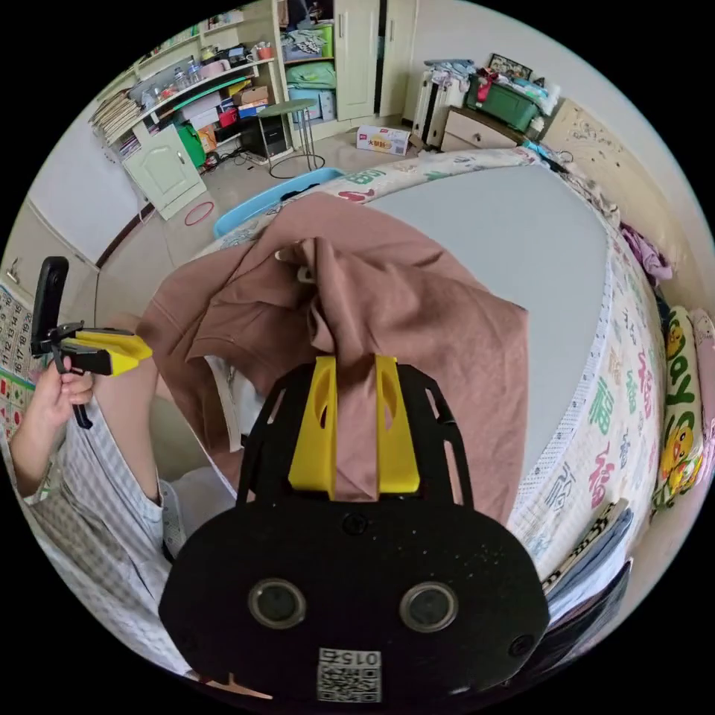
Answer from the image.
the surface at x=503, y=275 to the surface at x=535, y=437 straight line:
25.6 cm
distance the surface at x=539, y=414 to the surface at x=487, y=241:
29.9 cm
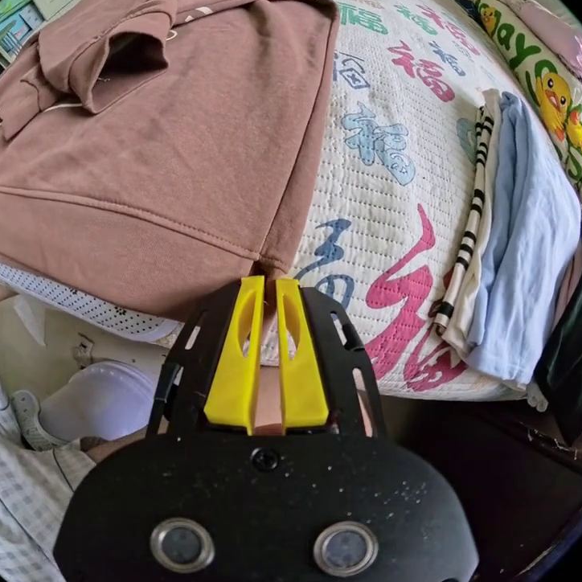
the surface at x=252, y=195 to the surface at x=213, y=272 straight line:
7.1 cm
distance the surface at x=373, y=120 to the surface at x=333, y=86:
6.4 cm
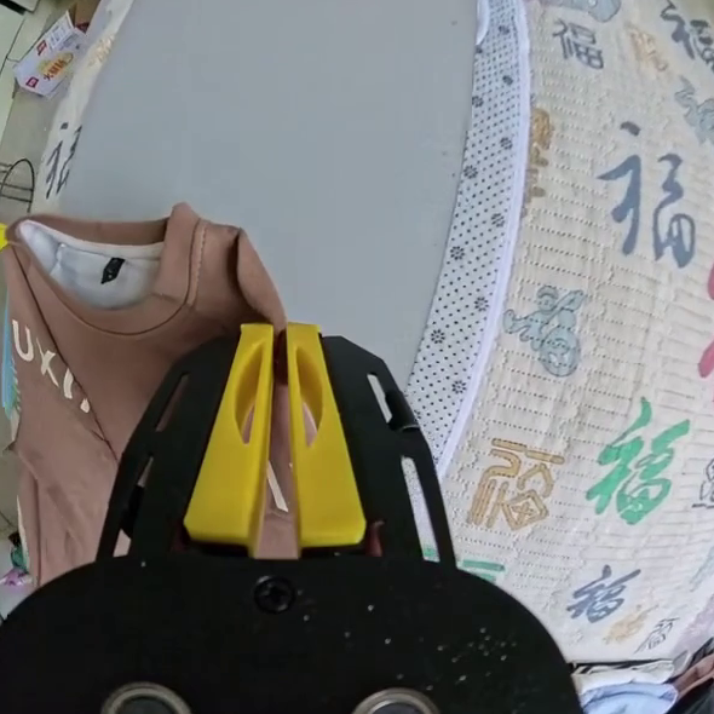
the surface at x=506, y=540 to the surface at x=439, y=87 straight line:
42.9 cm
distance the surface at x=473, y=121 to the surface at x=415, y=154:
6.2 cm
